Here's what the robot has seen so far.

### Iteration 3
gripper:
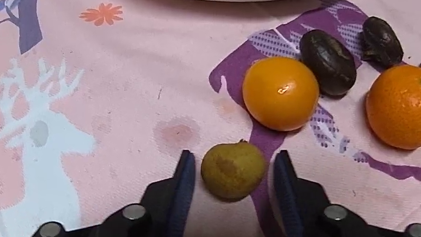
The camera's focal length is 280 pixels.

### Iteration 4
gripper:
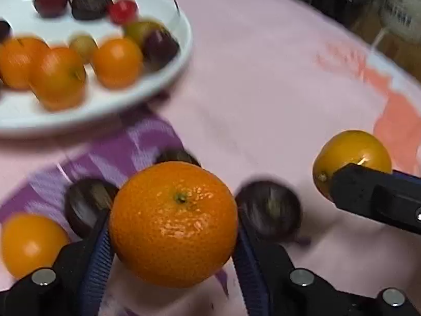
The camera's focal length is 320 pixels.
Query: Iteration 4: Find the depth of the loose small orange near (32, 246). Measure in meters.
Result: ~0.127 m.
